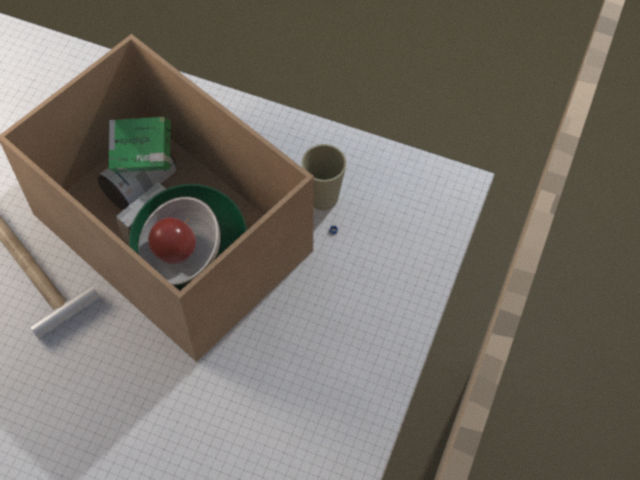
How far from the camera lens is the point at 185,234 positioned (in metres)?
1.537

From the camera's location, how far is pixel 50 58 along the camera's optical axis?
1833mm

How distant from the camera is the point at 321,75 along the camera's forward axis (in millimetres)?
2822

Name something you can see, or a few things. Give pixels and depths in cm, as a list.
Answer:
- box [139, 144]: 159.4 cm
- hammer [46, 287]: 158.4 cm

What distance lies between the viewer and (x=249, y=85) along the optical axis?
9.199 feet

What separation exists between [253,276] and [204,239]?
0.118m

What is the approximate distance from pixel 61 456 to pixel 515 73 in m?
1.797

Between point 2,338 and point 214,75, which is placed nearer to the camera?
point 2,338

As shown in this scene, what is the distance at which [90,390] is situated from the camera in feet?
5.020

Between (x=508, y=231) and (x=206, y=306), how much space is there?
130.6cm

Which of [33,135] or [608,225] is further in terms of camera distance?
[608,225]

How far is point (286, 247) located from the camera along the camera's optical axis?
5.070 feet

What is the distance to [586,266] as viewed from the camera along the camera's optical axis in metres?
2.539

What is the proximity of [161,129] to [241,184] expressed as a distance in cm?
15.8

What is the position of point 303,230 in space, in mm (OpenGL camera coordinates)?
(-25, 14, -1556)

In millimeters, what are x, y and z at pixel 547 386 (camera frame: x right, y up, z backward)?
(526, -339, -2386)

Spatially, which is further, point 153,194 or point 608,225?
point 608,225

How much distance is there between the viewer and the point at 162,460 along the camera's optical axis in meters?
1.479
